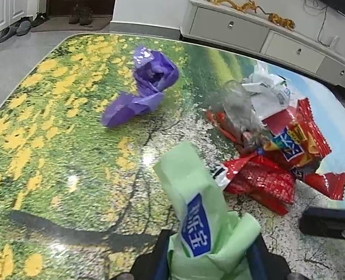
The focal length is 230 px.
The range from the camera to the pale green plastic bag @ [207, 252] is 3.7 in.
The range from the camera to the landscape-printed worktop @ [28, 155] is 7.0 in.
The range from the camera to the crumpled purple plastic bag @ [143, 88] is 9.0 in.
The range from the camera to the spot at pixel [329, 74] is 69.4 in.
The range from the camera to the spot at pixel [88, 102] is 9.5 in.
The range from the camera to the spot at pixel [26, 155] is 7.0 in.
A string stretched from the crumpled purple plastic bag @ [143, 88] to the landscape-printed worktop @ [28, 155] would measure 5.0 in.
The 3D distance between the spot at pixel [329, 74] and the pale green plastic bag @ [207, 252] comes to 91.5 in.
